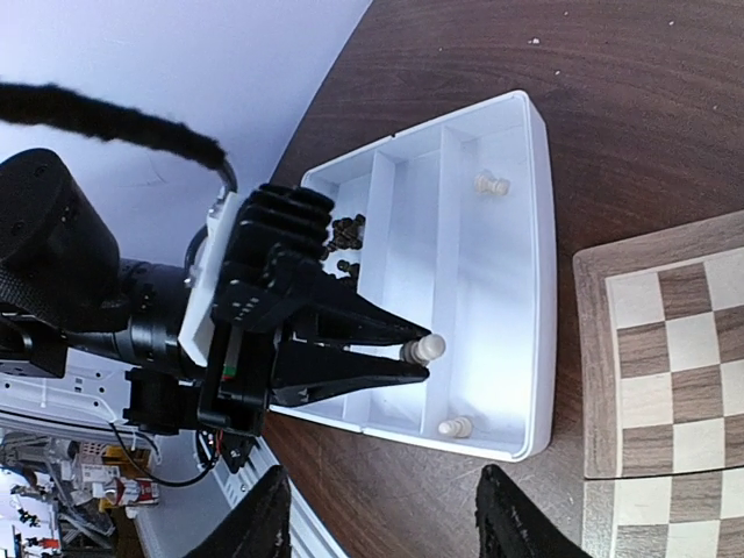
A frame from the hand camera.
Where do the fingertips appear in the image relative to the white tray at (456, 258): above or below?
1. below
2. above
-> 1. below
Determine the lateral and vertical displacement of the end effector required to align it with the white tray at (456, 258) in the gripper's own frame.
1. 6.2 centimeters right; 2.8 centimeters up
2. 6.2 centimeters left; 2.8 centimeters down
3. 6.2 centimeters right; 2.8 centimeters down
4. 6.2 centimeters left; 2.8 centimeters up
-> 3. 6.2 centimeters right; 2.8 centimeters down
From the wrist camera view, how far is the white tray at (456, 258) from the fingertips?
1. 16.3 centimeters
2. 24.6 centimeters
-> 2. 24.6 centimeters
